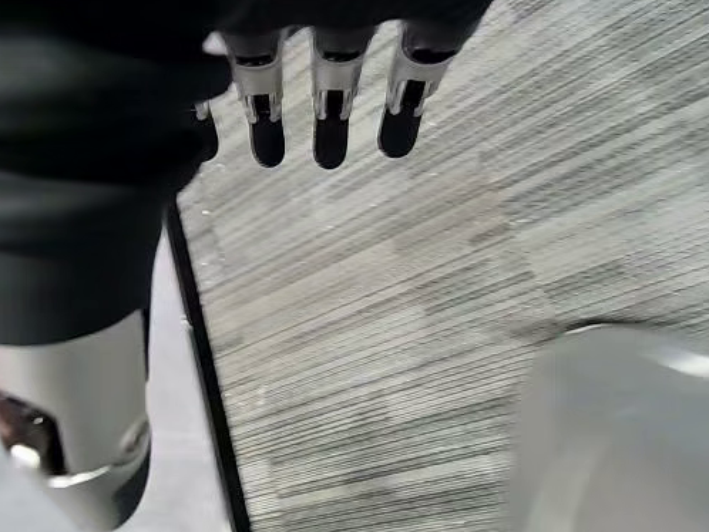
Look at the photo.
- Measure the spot at 464,94 to the spot at 247,226, straight line. [meters]
- Roughly 0.440 m.
- Measure the spot at 345,434 to the spot at 685,282, straight line. [meters]
- Roughly 0.499 m.
- Measure the spot at 217,505 to the spot at 116,505, straight line. [meters]
- Roughly 0.755 m.
- Between the spot at 217,505 and the spot at 685,282, which is at greater depth?
- The spot at 217,505.
